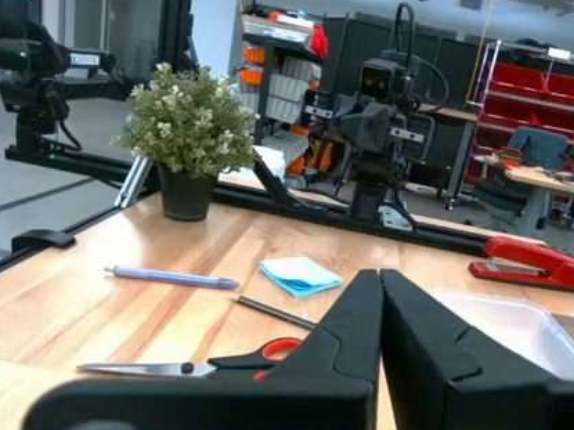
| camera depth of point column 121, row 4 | 4.9 metres |
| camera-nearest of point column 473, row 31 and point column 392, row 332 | point column 392, row 332 |
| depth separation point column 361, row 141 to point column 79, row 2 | 4.3 metres |
